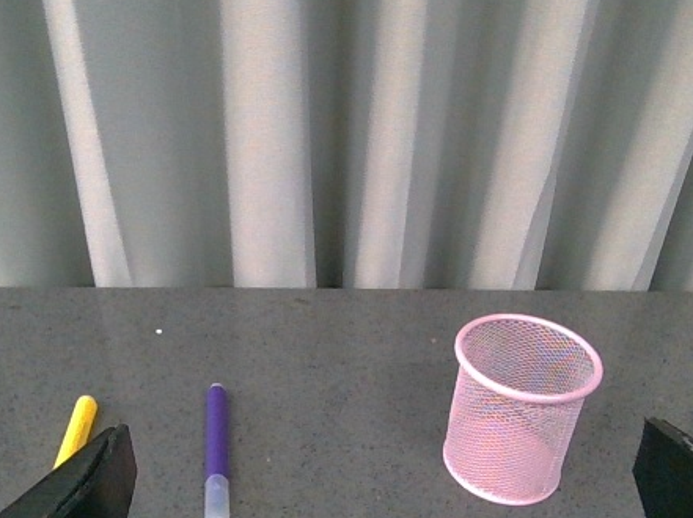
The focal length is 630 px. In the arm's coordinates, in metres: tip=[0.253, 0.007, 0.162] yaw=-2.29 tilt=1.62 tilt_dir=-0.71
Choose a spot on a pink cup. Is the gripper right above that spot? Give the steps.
Pink cup: pixel (519, 408)
Going straight down, the gripper lands: below the image
Error right in the image ≈ 0.112 m
Error up in the image ≈ 0.219 m
Image right, in the arm's axes = (cos(yaw), sin(yaw)) = (cos(-2.29), sin(-2.29)) = (-0.659, -0.752)
Image up, in the arm's axes = (-sin(yaw), cos(yaw)) = (0.752, -0.659)
Move = error right * image right + error up * image up = 0.112 * (-0.659, -0.752) + 0.219 * (0.752, -0.659) = (0.091, -0.229) m
Goal = tip + move = (0.253, 0.007) + (0.091, -0.229) = (0.344, -0.222) m
Length of the move = sqrt(0.091^2 + (-0.229)^2) = 0.246 m
Lined up (within 0.02 m)? 0.246 >= 0.02, so no
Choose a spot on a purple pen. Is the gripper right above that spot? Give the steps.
Purple pen: pixel (214, 452)
Going straight down, the gripper lands: below the image
Error right in the image ≈ -0.075 m
Error up in the image ≈ 0.263 m
Image right, in the arm's axes = (cos(yaw), sin(yaw)) = (cos(-2.29), sin(-2.29)) = (-0.659, -0.752)
Image up, in the arm's axes = (-sin(yaw), cos(yaw)) = (0.752, -0.659)
Move = error right * image right + error up * image up = -0.075 * (-0.659, -0.752) + 0.263 * (0.752, -0.659) = (0.247, -0.117) m
Goal = tip + move = (0.253, 0.007) + (0.247, -0.117) = (0.500, -0.110) m
Length of the move = sqrt(0.247^2 + (-0.117)^2) = 0.273 m
Lined up (within 0.02 m)? 0.273 >= 0.02, so no
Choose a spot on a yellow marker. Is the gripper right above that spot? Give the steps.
Yellow marker: pixel (76, 427)
Going straight down, the gripper lands: below the image
Error right in the image ≈ -0.178 m
Error up in the image ≈ 0.283 m
Image right, in the arm's axes = (cos(yaw), sin(yaw)) = (cos(-2.29), sin(-2.29)) = (-0.659, -0.752)
Image up, in the arm's axes = (-sin(yaw), cos(yaw)) = (0.752, -0.659)
Move = error right * image right + error up * image up = -0.178 * (-0.659, -0.752) + 0.283 * (0.752, -0.659) = (0.330, -0.053) m
Goal = tip + move = (0.253, 0.007) + (0.330, -0.053) = (0.583, -0.046) m
Length of the move = sqrt(0.330^2 + (-0.053)^2) = 0.334 m
Lined up (within 0.02 m)? 0.334 >= 0.02, so no
